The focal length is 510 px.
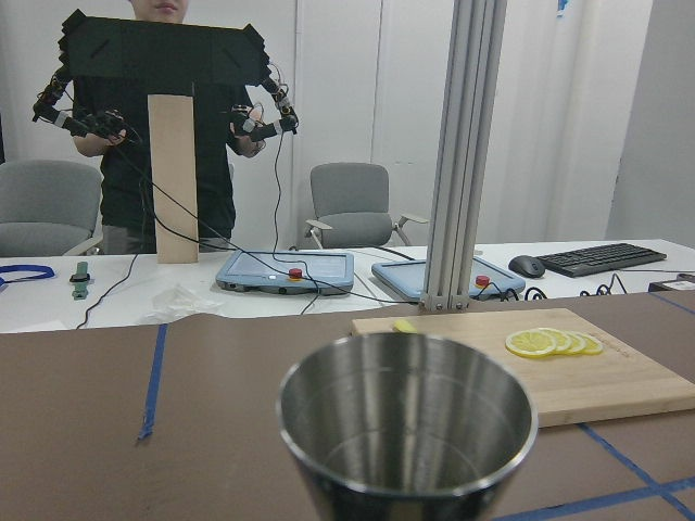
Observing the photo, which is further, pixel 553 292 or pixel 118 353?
pixel 553 292

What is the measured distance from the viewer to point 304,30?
237.2cm

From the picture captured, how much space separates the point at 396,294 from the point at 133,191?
87.2cm

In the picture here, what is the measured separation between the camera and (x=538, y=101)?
105.98 inches

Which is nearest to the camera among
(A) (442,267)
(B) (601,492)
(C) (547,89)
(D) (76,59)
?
(B) (601,492)

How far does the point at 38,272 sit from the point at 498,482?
3.907 ft

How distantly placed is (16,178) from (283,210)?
1.154 metres

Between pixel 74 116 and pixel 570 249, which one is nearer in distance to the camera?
pixel 74 116

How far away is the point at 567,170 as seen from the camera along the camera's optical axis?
256.5 cm

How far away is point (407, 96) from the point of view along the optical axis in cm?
260.8

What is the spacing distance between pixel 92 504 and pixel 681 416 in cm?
54.7

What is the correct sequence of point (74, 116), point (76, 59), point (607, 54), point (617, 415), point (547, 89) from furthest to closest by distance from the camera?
point (547, 89) → point (607, 54) → point (74, 116) → point (76, 59) → point (617, 415)

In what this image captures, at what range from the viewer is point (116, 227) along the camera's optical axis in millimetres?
1474

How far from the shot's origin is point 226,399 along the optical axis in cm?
50.4

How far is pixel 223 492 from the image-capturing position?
38.4 cm

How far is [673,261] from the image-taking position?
4.824 feet

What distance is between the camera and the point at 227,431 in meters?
0.455

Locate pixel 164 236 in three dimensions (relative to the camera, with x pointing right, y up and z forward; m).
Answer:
(-0.441, 0.065, 1.212)

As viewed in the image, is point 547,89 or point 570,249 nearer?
point 570,249

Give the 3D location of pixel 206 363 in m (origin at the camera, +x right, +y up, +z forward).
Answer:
(-0.159, -0.113, 0.570)

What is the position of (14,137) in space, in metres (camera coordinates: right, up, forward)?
(-1.471, 0.556, 2.217)

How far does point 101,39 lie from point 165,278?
1.718 ft

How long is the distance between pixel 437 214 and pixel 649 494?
1.339 feet
